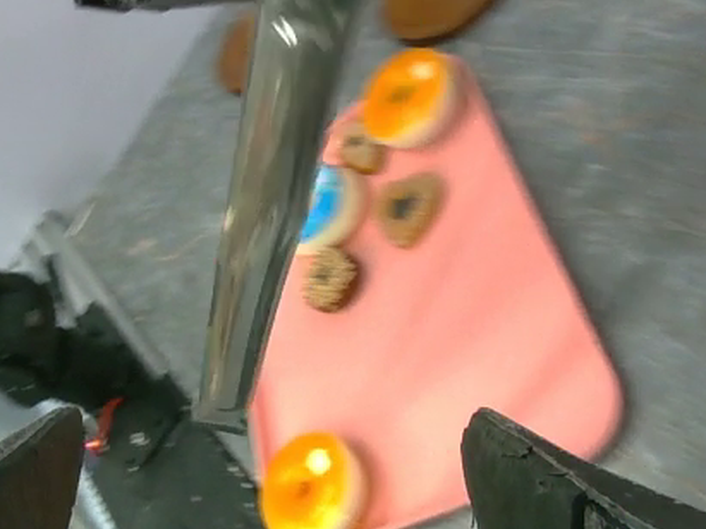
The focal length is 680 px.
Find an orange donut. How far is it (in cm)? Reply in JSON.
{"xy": [409, 103], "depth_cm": 43.9}
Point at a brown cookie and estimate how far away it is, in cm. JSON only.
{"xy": [406, 210], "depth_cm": 43.9}
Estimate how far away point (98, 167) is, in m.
0.812
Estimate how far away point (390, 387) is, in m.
0.414
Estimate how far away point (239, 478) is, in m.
0.471
